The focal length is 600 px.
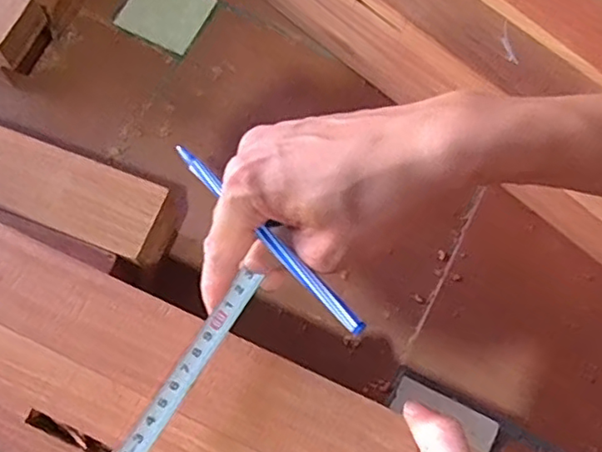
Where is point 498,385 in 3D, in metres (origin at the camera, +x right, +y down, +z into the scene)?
(0.159, 0.128, 0.486)

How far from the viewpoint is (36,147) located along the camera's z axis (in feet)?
1.346

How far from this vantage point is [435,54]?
1.529 ft

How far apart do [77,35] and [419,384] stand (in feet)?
1.449

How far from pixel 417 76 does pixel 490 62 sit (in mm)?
69

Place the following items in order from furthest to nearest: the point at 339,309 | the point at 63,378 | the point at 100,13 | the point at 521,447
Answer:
the point at 100,13
the point at 521,447
the point at 63,378
the point at 339,309

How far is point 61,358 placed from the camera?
32.2cm

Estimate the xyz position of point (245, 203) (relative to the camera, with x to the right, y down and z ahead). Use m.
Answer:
(-0.026, -0.011, 0.277)

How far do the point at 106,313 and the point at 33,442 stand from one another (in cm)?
7.3

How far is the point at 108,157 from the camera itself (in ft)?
1.754

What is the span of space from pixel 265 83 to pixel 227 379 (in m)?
0.318

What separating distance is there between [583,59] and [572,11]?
41 millimetres

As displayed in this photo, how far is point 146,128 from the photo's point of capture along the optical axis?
54.0 cm

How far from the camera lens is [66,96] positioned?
55.0 centimetres

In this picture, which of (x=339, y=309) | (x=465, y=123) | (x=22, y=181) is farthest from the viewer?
(x=22, y=181)

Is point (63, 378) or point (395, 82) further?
point (395, 82)

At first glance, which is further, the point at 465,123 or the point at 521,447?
the point at 521,447

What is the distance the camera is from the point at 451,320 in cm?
50.3

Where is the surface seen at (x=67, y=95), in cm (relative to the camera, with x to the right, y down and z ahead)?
(-21.5, -12.0, 55.0)

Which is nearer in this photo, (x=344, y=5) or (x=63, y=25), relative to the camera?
(x=344, y=5)

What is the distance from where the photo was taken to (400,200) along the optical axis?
0.260 meters

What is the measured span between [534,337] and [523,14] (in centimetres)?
25.9

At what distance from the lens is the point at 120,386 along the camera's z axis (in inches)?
12.54
